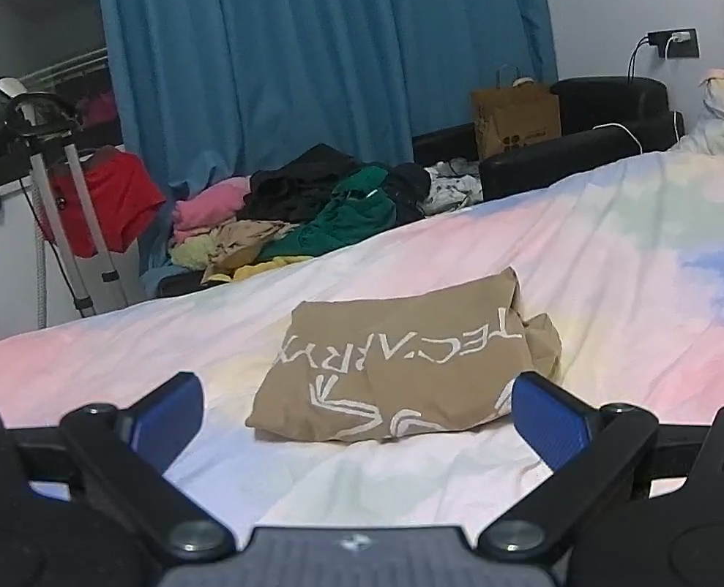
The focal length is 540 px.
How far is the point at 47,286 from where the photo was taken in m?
1.675

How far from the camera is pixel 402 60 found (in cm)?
171.8

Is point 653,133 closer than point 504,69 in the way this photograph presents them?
Yes

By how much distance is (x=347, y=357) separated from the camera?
0.488m

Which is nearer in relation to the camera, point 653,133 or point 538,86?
point 653,133

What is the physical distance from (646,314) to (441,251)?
31.6 cm

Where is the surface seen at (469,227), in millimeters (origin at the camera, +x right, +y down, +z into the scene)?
(158, -96, 782)

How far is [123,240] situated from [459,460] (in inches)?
51.20

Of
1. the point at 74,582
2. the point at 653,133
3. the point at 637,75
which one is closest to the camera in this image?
the point at 74,582

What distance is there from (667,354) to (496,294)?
0.603 ft

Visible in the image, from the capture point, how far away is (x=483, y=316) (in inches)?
19.82

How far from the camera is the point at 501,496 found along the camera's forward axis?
33.1 centimetres

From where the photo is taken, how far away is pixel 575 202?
78.4 cm

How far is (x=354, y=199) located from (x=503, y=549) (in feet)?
4.482

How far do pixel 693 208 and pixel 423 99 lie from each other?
1.289 metres

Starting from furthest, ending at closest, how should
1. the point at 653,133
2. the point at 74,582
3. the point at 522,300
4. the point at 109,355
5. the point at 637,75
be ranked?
1. the point at 637,75
2. the point at 653,133
3. the point at 109,355
4. the point at 522,300
5. the point at 74,582

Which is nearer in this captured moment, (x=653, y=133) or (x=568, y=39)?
(x=653, y=133)

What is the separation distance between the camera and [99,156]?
134.7 cm

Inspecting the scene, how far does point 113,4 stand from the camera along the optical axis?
1385mm

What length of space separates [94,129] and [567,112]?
1590 millimetres

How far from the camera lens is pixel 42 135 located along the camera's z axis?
3.543 ft

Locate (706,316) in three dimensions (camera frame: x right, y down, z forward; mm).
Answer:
(329, 29, 445)

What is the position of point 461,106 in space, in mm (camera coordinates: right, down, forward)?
(360, -667, 1841)
